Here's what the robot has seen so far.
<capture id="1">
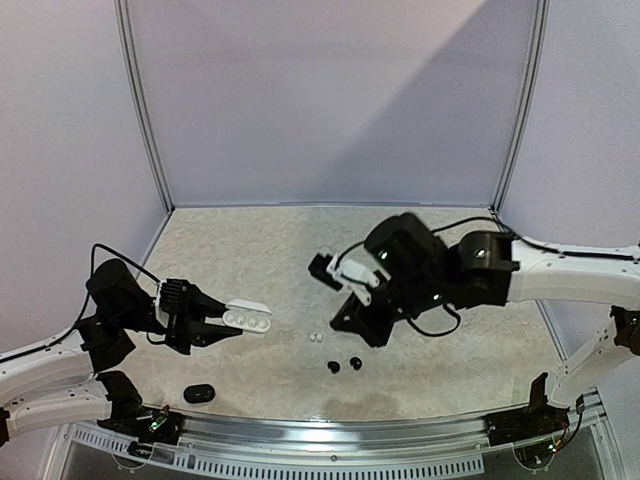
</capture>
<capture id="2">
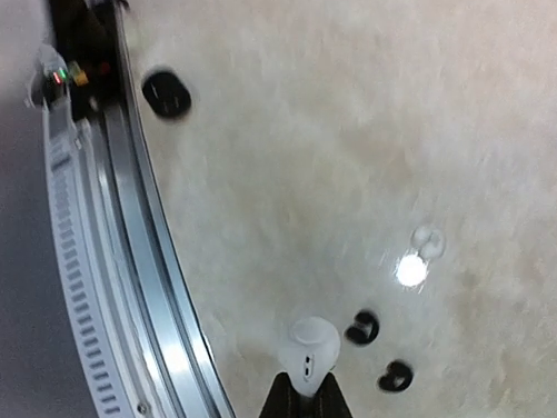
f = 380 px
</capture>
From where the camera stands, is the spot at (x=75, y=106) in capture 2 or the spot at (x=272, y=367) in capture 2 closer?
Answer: The spot at (x=272, y=367) in capture 2
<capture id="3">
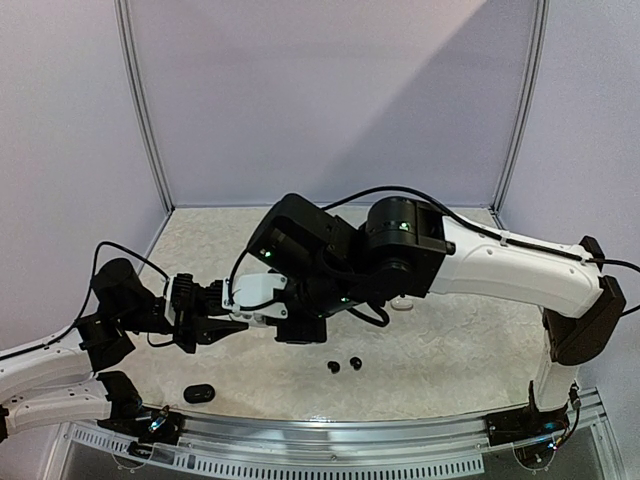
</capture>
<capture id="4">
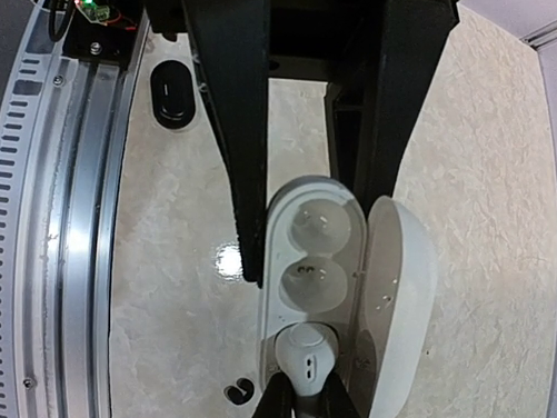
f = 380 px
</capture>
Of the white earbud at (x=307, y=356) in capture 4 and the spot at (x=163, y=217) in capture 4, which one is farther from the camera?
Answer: The spot at (x=163, y=217) in capture 4
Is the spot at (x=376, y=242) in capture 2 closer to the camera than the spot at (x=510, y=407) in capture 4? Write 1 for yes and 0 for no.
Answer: 1
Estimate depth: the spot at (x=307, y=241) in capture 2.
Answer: 306 mm
